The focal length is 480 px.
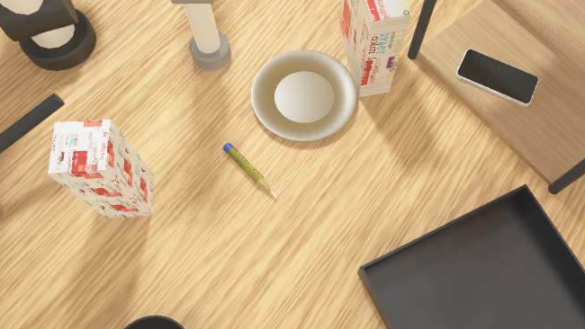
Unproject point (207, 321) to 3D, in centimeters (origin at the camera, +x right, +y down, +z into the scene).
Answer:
(-12.6, 23.4, 72.5)

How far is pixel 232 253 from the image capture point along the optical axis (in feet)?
2.510

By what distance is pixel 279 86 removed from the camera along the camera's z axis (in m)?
0.879

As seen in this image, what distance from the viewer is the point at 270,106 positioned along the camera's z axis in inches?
33.76

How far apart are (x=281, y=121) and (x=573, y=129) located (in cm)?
51.5

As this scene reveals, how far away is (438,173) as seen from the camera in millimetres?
807

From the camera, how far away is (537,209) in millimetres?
741

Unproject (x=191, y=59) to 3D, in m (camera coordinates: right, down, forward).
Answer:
(-0.185, -0.192, 0.911)

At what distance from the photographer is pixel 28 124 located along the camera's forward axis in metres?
0.739

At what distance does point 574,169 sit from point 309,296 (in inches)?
17.71

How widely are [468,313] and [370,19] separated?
46.2 cm

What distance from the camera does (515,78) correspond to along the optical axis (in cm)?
85.5

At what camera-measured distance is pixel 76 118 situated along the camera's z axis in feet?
2.850

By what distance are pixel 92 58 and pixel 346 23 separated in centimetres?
46.6

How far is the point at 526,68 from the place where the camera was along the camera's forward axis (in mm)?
872

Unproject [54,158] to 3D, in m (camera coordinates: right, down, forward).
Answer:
(-0.296, -0.007, 0.628)
